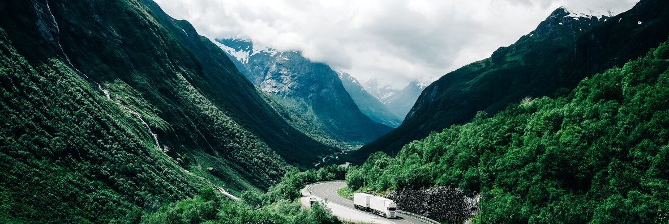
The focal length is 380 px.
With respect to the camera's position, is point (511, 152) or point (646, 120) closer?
point (646, 120)

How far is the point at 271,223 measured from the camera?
7600 cm

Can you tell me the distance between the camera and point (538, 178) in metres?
67.4

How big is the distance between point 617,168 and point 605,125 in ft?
38.5

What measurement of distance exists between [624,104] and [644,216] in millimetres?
31776

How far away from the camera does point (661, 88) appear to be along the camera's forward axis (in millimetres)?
69625

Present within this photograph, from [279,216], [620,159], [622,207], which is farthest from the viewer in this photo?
[279,216]

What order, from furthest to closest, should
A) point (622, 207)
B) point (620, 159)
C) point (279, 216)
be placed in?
point (279, 216) → point (620, 159) → point (622, 207)

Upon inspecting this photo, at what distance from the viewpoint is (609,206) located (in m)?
54.7

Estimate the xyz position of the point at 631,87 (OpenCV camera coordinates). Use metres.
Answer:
(61.87, -5.07, 78.19)

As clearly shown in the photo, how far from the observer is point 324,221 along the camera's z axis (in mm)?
69812

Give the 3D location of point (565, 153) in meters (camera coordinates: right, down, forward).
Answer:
(42.34, 7.57, 68.69)

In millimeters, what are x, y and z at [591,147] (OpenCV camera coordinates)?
(45887, 6375, 67062)

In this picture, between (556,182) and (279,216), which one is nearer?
(556,182)

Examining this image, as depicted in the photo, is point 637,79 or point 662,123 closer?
point 662,123

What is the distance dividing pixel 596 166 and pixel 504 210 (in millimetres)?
17386

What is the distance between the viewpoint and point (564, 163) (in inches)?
2638

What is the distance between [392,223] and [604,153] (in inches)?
1510

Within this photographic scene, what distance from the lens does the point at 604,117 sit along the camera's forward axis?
72438 mm

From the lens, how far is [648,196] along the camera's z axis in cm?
5388

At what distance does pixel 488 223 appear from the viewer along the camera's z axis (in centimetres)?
6328

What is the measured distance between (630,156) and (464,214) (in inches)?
1133

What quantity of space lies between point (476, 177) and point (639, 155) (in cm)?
2688
